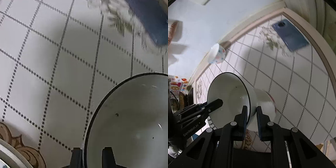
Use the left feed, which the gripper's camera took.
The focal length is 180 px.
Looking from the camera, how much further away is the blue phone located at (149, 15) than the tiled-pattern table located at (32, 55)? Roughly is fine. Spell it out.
Two inches
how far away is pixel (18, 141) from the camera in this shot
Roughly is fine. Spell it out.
Eight inches
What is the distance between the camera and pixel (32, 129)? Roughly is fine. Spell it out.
Nine inches
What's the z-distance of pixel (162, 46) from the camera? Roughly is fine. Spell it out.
Eleven inches
